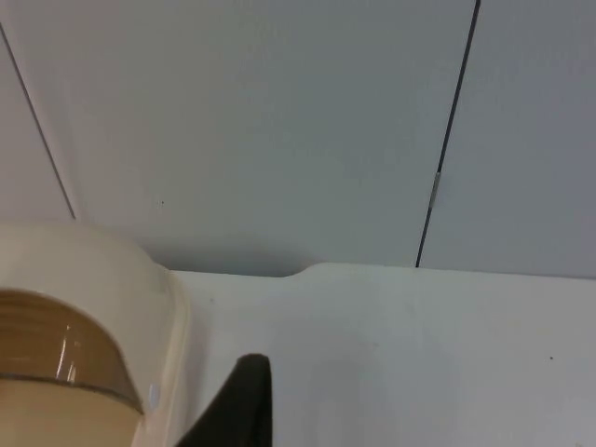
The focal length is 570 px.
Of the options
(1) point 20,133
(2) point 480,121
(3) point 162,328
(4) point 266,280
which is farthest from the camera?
(4) point 266,280

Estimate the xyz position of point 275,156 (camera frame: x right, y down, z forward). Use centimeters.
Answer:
(-2.1, -8.2, 56.0)

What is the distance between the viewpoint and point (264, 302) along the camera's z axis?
62.6cm

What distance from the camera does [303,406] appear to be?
1.757 ft

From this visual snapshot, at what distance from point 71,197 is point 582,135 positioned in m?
0.521

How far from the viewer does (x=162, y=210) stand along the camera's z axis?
636 millimetres

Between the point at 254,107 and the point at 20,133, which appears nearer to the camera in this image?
the point at 254,107

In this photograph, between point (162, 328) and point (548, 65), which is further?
point (548, 65)

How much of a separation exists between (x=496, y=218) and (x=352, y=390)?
231 mm

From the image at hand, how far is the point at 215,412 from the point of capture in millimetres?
90

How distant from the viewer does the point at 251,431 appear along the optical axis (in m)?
0.084

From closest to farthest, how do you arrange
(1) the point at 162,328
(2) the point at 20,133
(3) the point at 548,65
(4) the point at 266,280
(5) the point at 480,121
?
(1) the point at 162,328 < (3) the point at 548,65 < (5) the point at 480,121 < (2) the point at 20,133 < (4) the point at 266,280

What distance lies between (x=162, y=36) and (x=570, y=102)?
1.135ft

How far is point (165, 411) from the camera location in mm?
392

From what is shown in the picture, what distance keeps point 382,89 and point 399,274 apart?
0.790 ft

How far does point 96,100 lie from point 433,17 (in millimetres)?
309

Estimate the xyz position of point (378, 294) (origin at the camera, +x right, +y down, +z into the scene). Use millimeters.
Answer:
(91, 62, 633)

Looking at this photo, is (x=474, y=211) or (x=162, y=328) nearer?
(x=162, y=328)

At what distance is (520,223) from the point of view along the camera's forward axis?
59.3 cm

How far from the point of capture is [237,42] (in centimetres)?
47.2

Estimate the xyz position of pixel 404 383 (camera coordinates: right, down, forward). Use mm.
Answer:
(105, 140, 554)

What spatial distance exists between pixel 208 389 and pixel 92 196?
25.2cm

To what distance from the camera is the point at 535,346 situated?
1.914 feet
